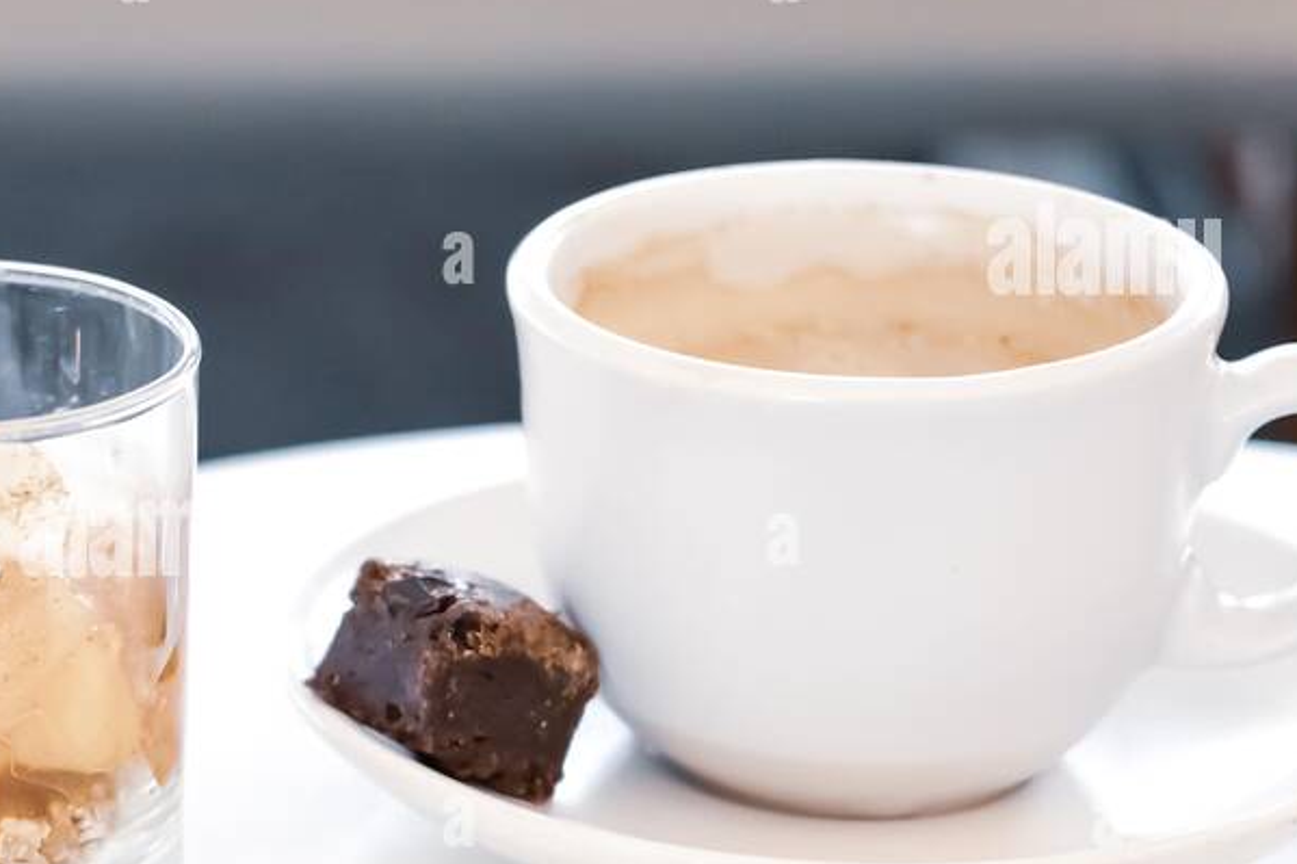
For the chocolate brownie piece, is its width over 2 cm? Yes.
